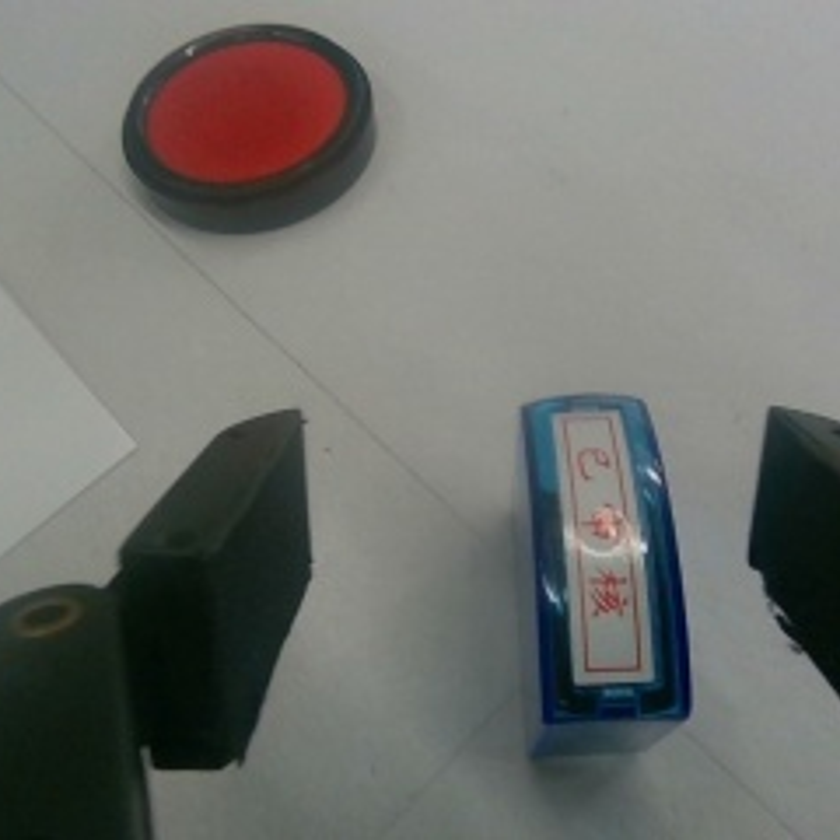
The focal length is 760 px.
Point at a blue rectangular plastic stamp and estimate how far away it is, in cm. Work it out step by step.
Location: (607, 680)
Opposite edges: (527, 577), (677, 570)
Size in pixels = sqrt((677 - 527)**2 + (577 - 570)**2) = 150 px
Real size ~ 2.0 cm
Depth = focal length * real size / size in pixels = 760 * 2.0 / 150 = 10.1 cm
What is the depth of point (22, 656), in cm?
6.2
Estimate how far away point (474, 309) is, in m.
0.19
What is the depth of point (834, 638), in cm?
8.4
